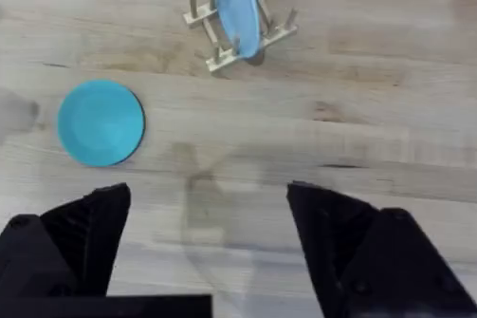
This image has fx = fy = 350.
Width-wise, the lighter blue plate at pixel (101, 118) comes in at 116mm.
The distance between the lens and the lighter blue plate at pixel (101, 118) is 463mm.
